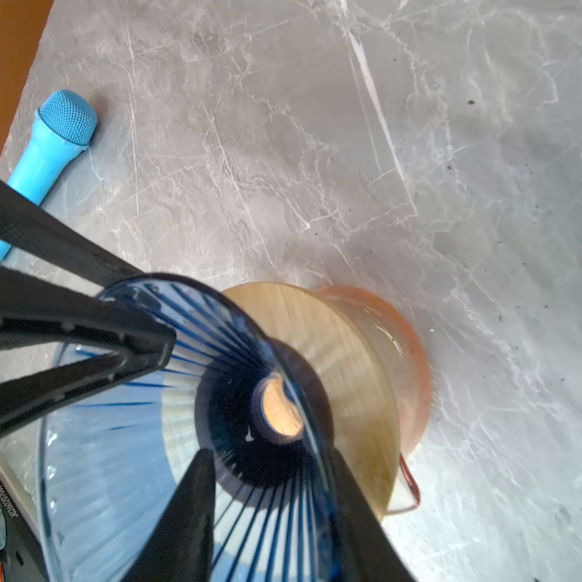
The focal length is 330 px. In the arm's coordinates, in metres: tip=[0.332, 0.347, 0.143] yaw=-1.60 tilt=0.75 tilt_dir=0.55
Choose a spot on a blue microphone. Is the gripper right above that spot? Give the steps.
Blue microphone: at (41, 157)
Where the gripper would land: (362, 389)
Offset right in the picture ≈ -0.298 m
Offset up in the picture ≈ 0.191 m
Picture right, in the arm's axes = (cos(yaw), sin(yaw)) = (cos(-1.60), sin(-1.60)) = (-0.029, -1.000)
Picture up, in the arm's axes = (-sin(yaw), cos(yaw)) = (1.000, -0.029)
Move = offset right × picture right + offset up × picture up = -0.298 × (-0.029, -1.000) + 0.191 × (1.000, -0.029) = (0.200, 0.292) m
New position = tip + move = (0.332, 0.347) + (0.200, 0.292) = (0.532, 0.639) m
Length of the move = √(0.200² + 0.292²) = 0.354 m
Lined up (within 0.02 m)? 0.354 ≥ 0.02, so no
